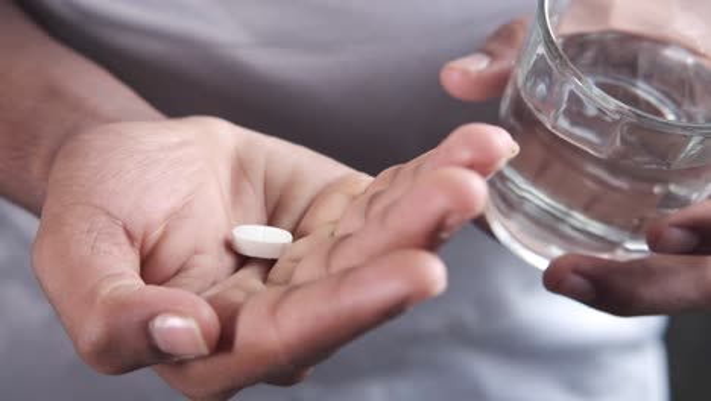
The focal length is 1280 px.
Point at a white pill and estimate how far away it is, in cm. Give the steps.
Location: (260, 240)
Edge pixels: (233, 239), (290, 242)
Size in the image = √((290 - 233)² + (242 - 239)²) = 57 px
Physical size ≈ 1.7 cm
Distance = focal length × physical size / size in the image = 1280 × 1.7 / 57 = 38.2 cm
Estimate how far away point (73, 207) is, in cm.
37.2
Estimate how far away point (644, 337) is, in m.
0.506
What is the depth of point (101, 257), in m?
0.354
